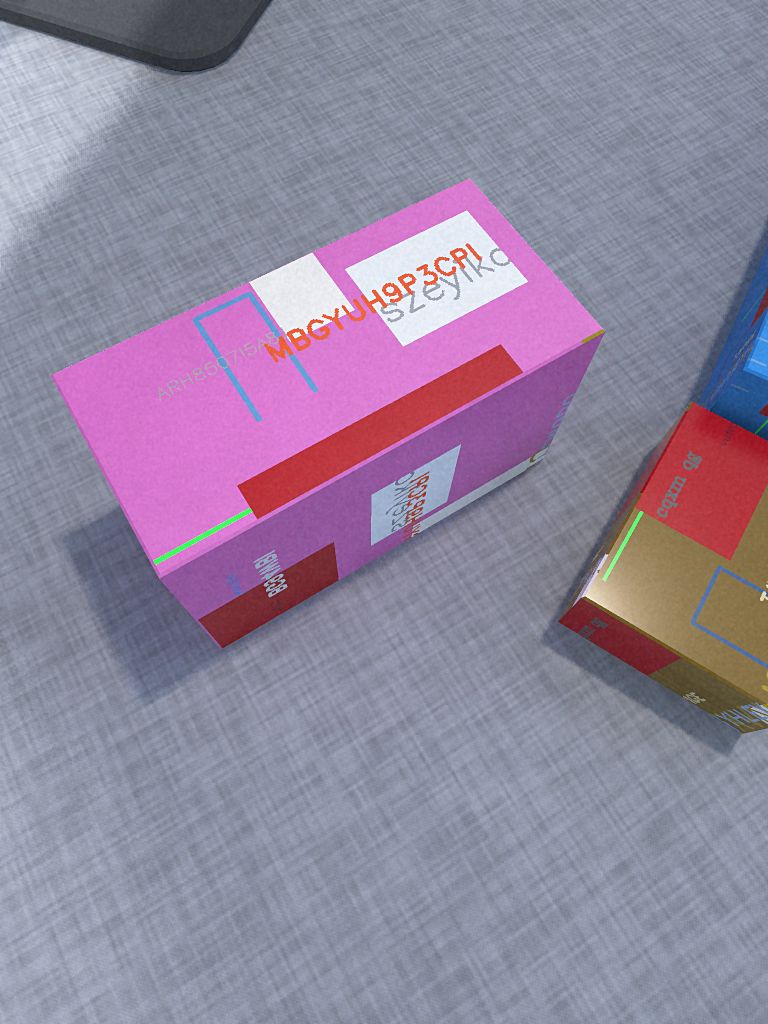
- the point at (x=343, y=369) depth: 19.5 centimetres.
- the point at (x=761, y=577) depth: 22.7 centimetres.
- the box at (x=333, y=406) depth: 19.1 centimetres.
